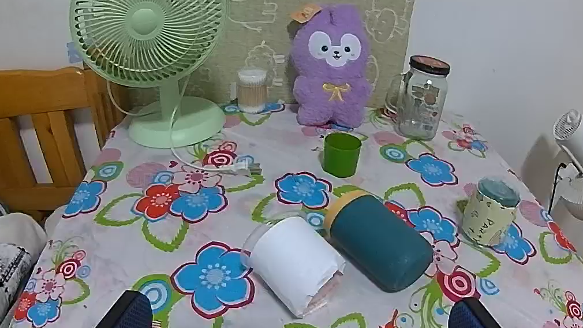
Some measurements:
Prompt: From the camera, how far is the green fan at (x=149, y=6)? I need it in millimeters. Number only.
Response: 371

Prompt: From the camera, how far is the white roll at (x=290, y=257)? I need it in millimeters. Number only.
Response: 297

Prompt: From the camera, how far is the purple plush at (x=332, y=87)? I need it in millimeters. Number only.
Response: 586

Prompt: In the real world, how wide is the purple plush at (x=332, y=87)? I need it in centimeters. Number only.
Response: 12.3

